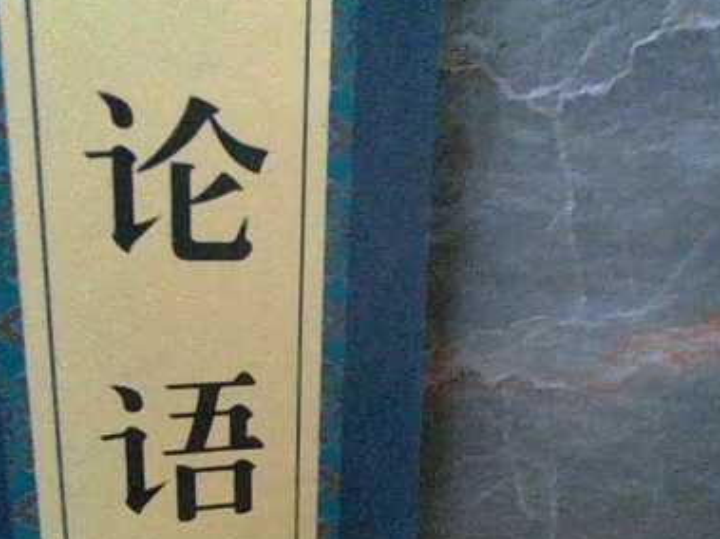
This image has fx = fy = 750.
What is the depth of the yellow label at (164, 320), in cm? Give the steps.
Actual span ≈ 2.9 cm
Endpoints: (23, 320), (320, 320)
Apparent span = 320 - 23 = 297 px
Depth = focal length × actual span / apparent span = 750 × 2.9 / 297 = 7.3 cm
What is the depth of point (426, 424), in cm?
9.3
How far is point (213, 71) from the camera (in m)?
0.069
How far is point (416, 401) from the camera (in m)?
0.085
